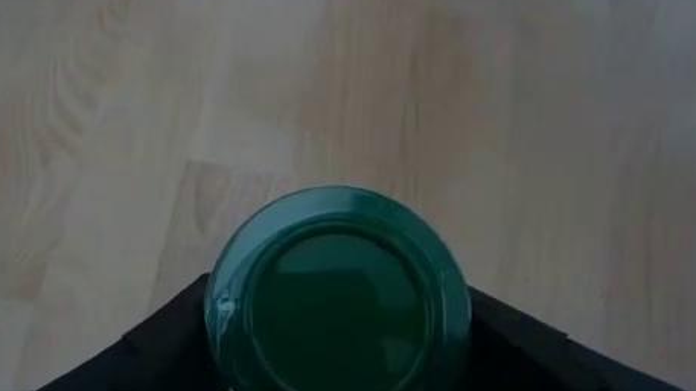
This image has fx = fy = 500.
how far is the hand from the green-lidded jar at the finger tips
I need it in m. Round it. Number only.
0.03
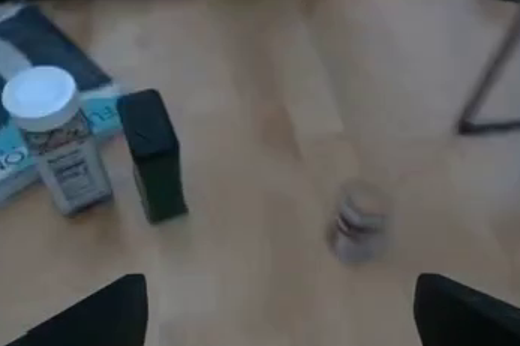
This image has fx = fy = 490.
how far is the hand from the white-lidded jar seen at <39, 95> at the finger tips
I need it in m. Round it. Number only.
0.24
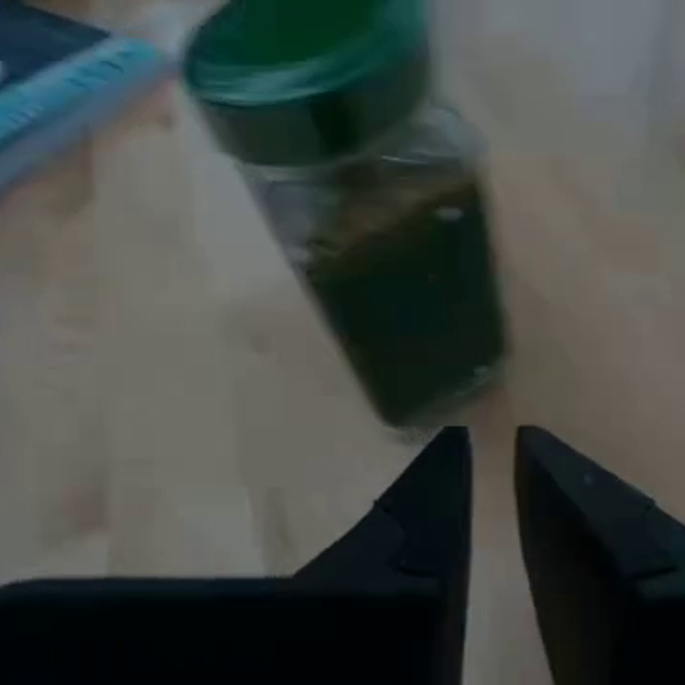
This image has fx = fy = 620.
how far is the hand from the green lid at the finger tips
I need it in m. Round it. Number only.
0.07
